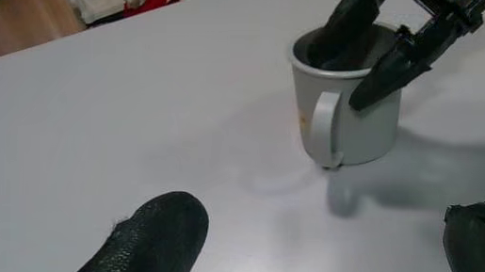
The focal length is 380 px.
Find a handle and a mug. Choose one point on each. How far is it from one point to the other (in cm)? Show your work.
Handle: pixel (324, 113), depth ≈ 25.8 cm
Mug: pixel (339, 136), depth ≈ 28.3 cm
Gap across the image ≈ 1.9 cm
Depth gap = 28.3 - 25.8 = 2.5 cm
Straight-line distance = √(gap across the image² + depth gap²) = √(1.9² + 2.5²) = 3.1 cm
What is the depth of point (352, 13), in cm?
25.6
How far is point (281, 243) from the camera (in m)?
0.267
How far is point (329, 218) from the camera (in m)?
0.278
